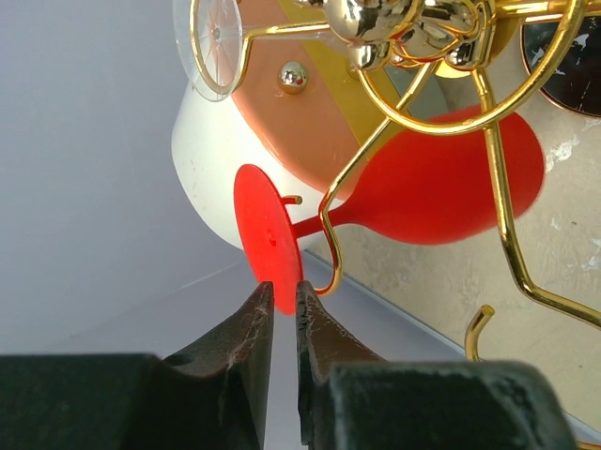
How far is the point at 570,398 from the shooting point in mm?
414

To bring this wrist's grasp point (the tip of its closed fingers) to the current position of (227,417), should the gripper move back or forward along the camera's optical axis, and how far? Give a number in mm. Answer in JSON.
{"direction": "back", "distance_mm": 91}

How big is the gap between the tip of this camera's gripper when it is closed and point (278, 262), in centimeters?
1.7

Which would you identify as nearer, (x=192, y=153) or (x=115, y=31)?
(x=192, y=153)

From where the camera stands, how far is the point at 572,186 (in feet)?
1.117

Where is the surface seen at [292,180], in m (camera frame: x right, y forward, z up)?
(-0.009, 0.262, 0.034)

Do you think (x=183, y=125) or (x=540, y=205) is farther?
(x=540, y=205)

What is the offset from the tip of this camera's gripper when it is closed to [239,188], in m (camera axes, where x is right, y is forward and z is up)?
(-0.023, 0.025, 0.043)

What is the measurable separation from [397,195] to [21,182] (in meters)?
0.493

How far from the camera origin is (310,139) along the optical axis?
26.6cm

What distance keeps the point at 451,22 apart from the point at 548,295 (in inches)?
2.89

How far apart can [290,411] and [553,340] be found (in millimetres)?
327

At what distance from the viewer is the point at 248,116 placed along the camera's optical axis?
0.252 meters

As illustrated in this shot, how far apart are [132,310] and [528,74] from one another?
2.123 ft

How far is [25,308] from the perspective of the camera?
20.12 inches

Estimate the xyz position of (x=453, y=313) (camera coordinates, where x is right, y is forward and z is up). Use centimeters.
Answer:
(20.2, 49.6, -11.7)

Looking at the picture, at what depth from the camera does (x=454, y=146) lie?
0.552 feet

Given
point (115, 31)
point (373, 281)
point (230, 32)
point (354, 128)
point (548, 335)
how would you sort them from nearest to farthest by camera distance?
1. point (230, 32)
2. point (354, 128)
3. point (548, 335)
4. point (115, 31)
5. point (373, 281)

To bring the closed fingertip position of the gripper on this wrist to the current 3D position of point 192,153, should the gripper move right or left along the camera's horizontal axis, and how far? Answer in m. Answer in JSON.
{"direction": "left", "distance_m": 0.097}

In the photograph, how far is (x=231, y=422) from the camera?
0.060m

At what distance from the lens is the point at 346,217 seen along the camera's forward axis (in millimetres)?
164

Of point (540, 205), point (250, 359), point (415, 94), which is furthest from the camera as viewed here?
point (540, 205)

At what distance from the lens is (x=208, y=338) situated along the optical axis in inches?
3.50

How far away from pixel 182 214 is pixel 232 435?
601mm

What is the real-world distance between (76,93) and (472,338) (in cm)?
52.6

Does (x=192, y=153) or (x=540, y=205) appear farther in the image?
(x=540, y=205)

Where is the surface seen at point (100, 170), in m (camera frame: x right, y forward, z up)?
(-0.289, 0.511, 0.082)
